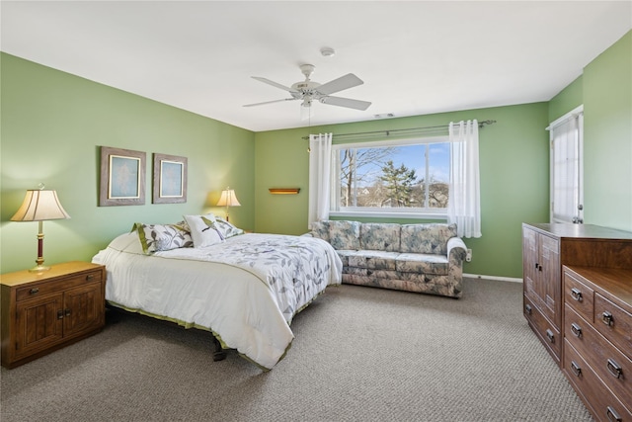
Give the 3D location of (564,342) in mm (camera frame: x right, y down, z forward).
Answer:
(1755, 928, 2105)

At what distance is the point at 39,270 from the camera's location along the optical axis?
2645mm

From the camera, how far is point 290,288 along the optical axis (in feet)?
8.87

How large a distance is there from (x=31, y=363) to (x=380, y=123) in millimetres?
5095

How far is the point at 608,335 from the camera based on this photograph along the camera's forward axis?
1.54 m

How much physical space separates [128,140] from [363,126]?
11.7 ft

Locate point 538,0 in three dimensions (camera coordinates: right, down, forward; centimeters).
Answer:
(149, -140, 199)

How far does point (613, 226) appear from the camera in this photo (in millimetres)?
2543

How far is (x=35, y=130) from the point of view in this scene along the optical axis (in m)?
2.85

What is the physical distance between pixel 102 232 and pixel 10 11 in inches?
84.8

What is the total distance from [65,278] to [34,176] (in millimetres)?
1081

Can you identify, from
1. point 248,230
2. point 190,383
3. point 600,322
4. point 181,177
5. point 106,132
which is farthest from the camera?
point 248,230

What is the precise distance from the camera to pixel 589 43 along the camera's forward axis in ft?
8.37

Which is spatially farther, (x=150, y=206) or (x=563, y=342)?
(x=150, y=206)

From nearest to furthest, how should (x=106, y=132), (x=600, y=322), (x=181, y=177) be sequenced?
(x=600, y=322) → (x=106, y=132) → (x=181, y=177)

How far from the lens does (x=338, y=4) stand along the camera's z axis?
2010mm

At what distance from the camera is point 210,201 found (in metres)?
4.95

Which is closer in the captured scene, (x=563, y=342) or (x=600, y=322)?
(x=600, y=322)

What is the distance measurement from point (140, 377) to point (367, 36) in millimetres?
3135

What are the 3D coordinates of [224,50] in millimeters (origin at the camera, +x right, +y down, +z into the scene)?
(-816, -1429, 2660)

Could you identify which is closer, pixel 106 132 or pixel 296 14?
pixel 296 14

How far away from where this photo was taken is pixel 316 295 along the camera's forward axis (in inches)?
128

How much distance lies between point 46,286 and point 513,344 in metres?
4.01
